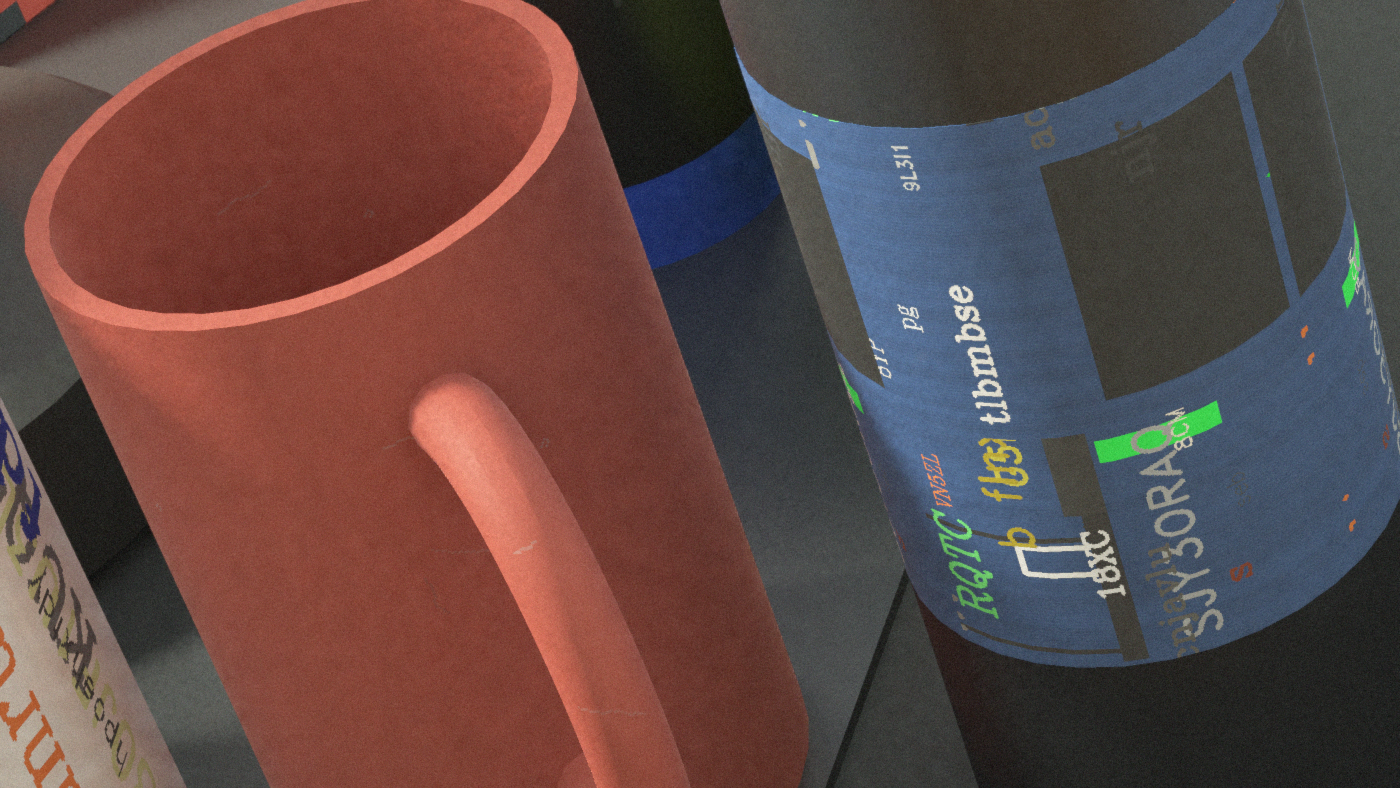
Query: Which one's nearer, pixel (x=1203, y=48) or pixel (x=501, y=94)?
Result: Pixel (x=1203, y=48)
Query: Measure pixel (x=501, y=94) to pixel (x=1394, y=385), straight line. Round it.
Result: 0.13 m
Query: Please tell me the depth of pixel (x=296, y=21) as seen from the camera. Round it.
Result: 0.52 m
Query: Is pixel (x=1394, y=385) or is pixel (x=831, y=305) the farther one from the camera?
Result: Pixel (x=1394, y=385)
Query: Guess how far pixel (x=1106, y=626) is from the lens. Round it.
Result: 0.48 m
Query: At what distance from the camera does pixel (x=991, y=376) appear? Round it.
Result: 0.46 m
